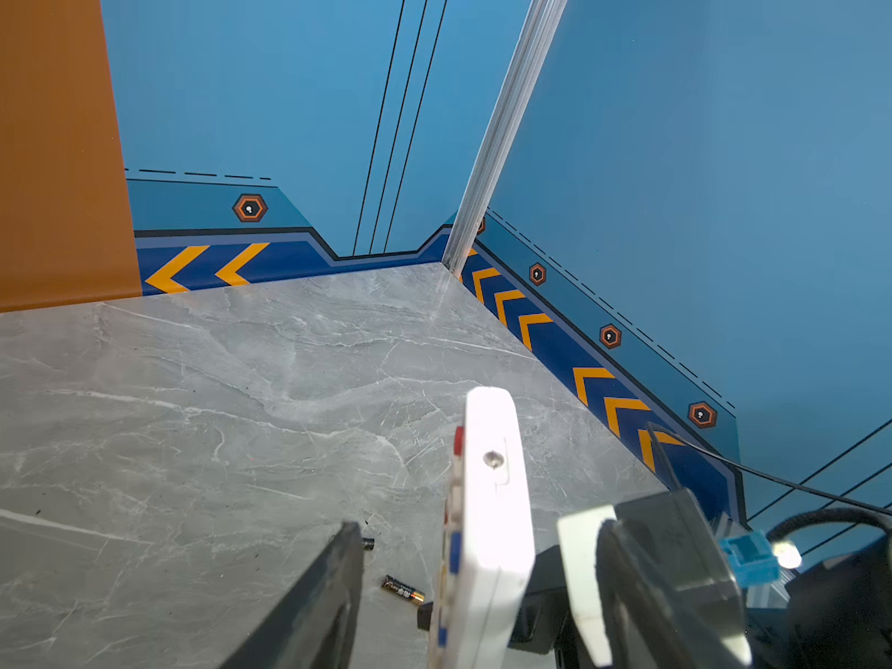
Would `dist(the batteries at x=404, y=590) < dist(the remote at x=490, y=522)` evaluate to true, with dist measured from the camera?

No.

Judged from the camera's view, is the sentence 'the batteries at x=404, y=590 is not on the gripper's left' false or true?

False.

